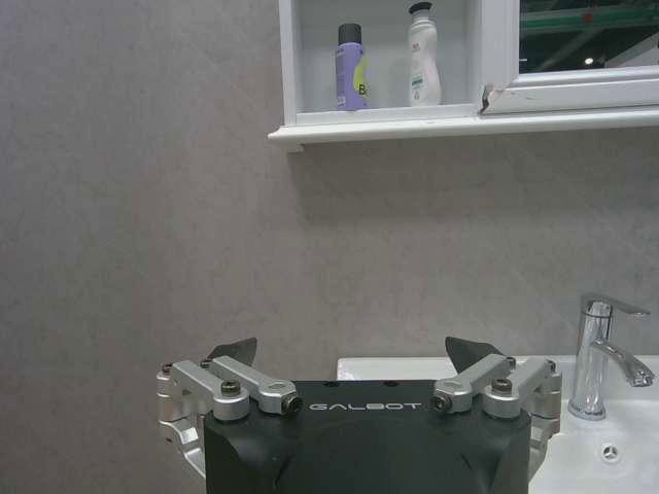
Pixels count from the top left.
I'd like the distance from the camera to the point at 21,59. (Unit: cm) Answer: 69.3 centimeters
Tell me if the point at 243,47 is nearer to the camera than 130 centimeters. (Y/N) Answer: Y
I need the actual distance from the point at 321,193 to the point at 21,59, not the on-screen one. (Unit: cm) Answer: 57.3 centimeters
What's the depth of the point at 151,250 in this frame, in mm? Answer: 715 millimeters
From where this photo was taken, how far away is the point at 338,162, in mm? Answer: 667 millimeters
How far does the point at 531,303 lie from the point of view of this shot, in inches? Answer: 26.2 inches
